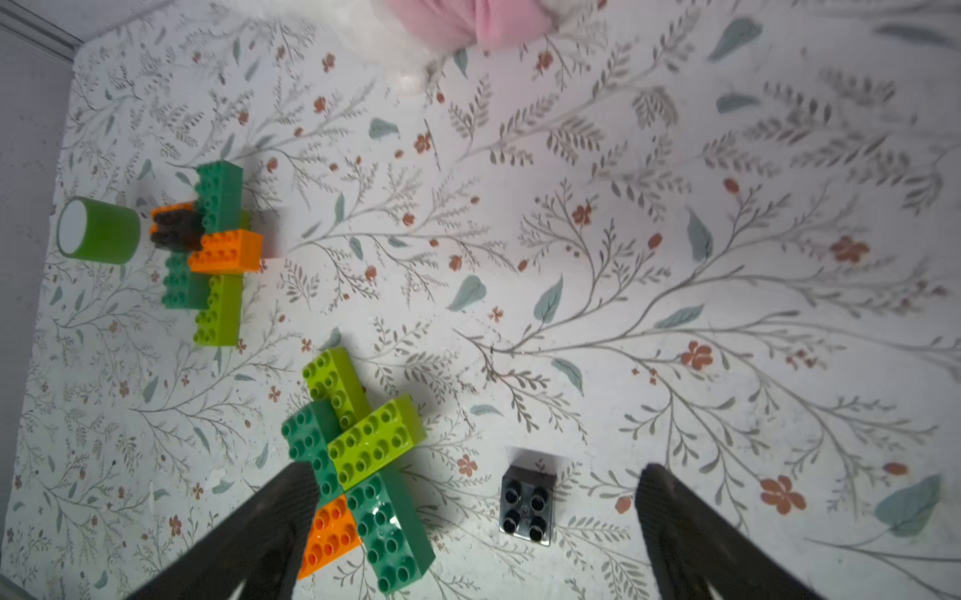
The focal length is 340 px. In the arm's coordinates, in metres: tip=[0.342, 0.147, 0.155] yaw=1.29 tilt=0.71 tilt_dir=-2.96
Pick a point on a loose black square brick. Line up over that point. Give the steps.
Loose black square brick: at (526, 506)
Spot straight below the gripper: (553, 408)
Error right in the image ≈ -0.016 m
Error up in the image ≈ -0.054 m
Image right, in the arm's axes = (cos(yaw), sin(yaw)) = (cos(1.29), sin(1.29)) = (0.277, 0.961)
Image up, in the arm's axes = (-sin(yaw), cos(yaw)) = (-0.961, 0.277)
Move = error right * image right + error up * image up = -0.016 * (0.277, 0.961) + (-0.054) * (-0.961, 0.277) = (0.047, -0.030) m
Target = tip + move = (0.342, 0.147) + (0.047, -0.030) = (0.389, 0.117) m
Distance to move = sqrt(0.047^2 + (-0.030)^2) = 0.056 m
Already lined up (within 0.02 m)? 0.056 >= 0.02, so no
